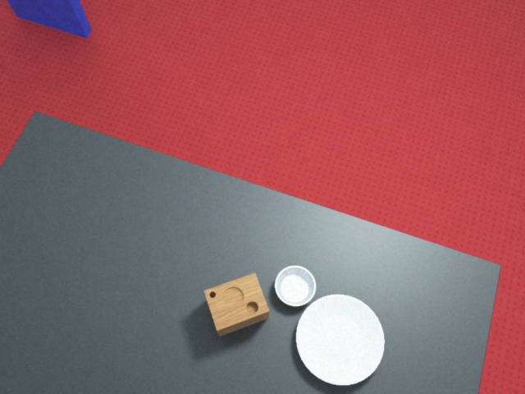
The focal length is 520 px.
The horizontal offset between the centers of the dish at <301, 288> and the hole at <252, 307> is 3.9 in.
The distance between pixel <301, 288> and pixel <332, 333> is 4.2 in.
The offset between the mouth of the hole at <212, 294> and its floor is 0.5 in.
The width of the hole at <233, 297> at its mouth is 1.5 in.
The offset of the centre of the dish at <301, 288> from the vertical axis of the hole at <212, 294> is 6.4 in.
